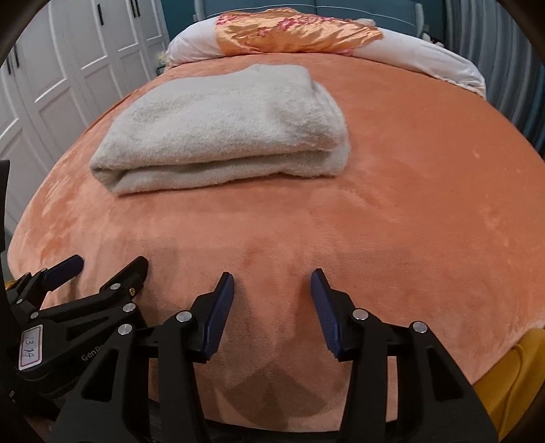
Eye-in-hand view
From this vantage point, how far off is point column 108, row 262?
Looks like 0.133 meters.
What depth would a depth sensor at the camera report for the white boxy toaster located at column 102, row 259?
I'd need a view that shows the white boxy toaster, and this one doesn't.
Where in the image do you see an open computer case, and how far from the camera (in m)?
This image doesn't seem to have an open computer case in it.
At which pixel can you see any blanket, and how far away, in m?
column 408, row 204, 0.154 meters
